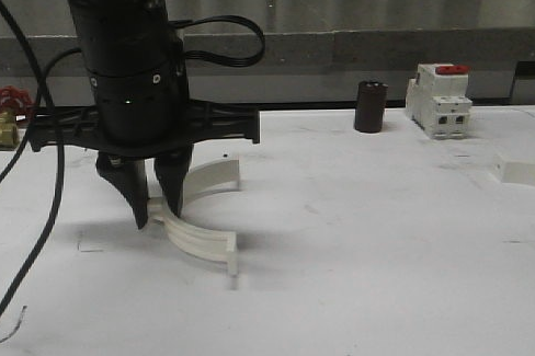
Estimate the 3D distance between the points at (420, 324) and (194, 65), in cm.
39.2
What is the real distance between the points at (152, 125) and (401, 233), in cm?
21.7
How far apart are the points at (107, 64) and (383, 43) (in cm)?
41.2
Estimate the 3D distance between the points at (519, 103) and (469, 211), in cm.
30.2
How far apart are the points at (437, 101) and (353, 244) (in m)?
0.241
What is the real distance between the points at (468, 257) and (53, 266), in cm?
29.9
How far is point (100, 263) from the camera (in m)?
0.389
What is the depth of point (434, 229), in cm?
42.3
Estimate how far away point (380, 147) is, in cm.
56.4
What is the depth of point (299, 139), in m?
0.584
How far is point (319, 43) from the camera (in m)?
0.615
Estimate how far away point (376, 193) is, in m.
0.478
